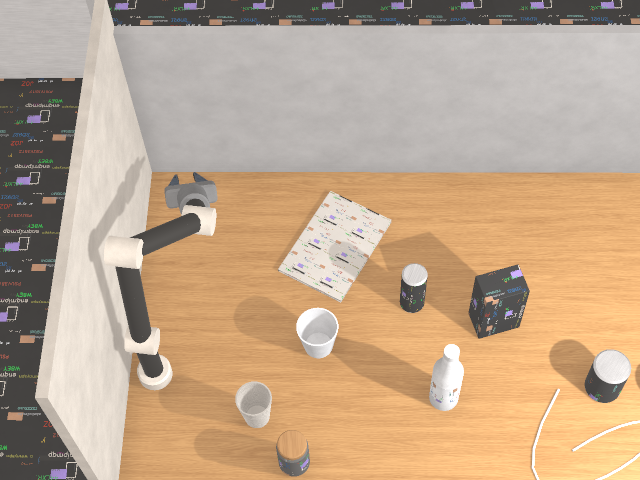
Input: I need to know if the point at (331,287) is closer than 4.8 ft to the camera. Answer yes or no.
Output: no
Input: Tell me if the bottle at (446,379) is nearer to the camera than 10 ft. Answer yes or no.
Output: yes
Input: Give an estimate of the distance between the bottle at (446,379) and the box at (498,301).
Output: The vector from the bottle at (446,379) to the box at (498,301) has a length of 0.6 ft.
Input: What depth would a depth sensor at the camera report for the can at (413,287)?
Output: The can at (413,287) is at a depth of 7.8 ft.
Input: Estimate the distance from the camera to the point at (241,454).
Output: The estimated depth of the point at (241,454) from the camera is 7.6 ft.
